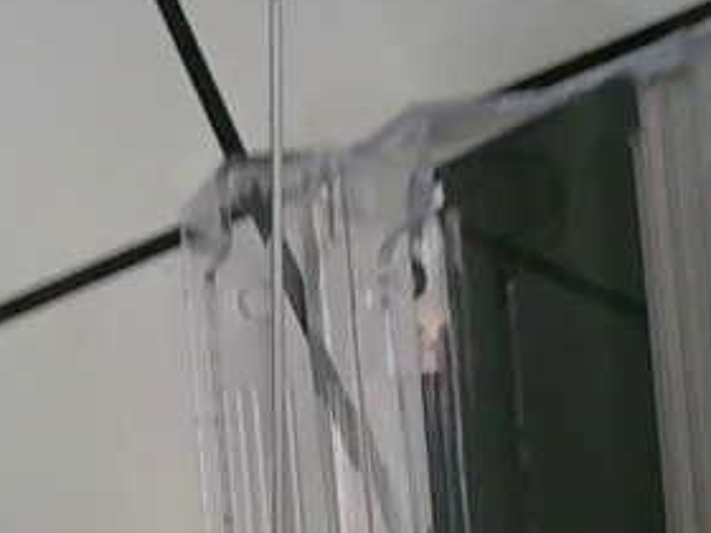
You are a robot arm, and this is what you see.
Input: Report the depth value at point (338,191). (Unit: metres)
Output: Depth: 0.183 metres.
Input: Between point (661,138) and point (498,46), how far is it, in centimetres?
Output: ~8.4 centimetres
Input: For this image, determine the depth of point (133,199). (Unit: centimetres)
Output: It's 17.7 centimetres away.
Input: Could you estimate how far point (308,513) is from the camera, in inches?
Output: It's roughly 6.9 inches from the lens.
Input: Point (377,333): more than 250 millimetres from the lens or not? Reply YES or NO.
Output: NO
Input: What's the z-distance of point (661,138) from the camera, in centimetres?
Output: It's 11.2 centimetres away.
